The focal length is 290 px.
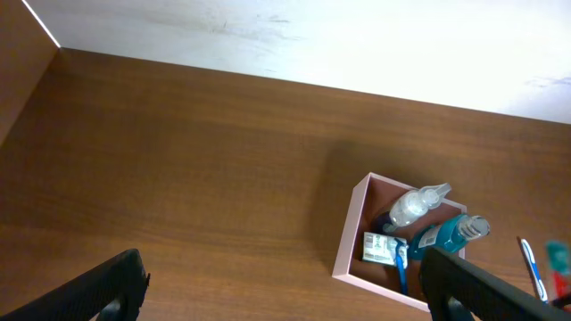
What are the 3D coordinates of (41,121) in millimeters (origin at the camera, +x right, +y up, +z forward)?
(-528, 85, 614)

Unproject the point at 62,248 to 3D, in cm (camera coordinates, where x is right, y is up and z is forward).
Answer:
(-40.4, -15.7, 51.5)

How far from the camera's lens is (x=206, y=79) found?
0.710 m

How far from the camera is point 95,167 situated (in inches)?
23.06

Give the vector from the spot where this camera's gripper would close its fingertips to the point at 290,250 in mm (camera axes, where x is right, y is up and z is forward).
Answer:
(7, -138, 464)

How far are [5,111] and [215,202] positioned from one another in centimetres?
47.0

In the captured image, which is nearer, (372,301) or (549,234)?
(372,301)

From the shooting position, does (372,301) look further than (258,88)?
No

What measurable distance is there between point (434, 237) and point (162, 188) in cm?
52.2

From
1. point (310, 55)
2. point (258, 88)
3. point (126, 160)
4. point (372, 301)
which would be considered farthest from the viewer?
point (258, 88)

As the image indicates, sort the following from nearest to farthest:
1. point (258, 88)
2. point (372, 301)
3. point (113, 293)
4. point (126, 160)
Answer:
point (113, 293) → point (372, 301) → point (126, 160) → point (258, 88)

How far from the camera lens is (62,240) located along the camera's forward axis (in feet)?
1.708

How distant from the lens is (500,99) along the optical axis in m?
0.724

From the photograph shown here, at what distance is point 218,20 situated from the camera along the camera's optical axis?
593mm

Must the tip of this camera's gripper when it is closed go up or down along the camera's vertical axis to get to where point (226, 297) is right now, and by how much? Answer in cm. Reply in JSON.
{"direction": "down", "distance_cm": 20.8}

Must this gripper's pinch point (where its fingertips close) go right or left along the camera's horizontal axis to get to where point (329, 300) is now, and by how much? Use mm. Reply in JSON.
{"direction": "right", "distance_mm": 79}

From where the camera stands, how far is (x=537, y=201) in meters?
0.668

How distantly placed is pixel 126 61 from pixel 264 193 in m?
0.479

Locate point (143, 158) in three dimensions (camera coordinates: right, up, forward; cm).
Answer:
(-30.2, 0.6, 60.4)

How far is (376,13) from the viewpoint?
0.545 meters

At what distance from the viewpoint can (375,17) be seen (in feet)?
1.807

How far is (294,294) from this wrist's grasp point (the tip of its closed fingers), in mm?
480

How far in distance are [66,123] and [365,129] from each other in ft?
2.196

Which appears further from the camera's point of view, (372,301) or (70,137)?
(70,137)

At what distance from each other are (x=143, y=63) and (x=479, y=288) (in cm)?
80.4

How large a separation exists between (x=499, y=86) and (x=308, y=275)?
0.626 meters

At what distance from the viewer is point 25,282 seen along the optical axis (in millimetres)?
487
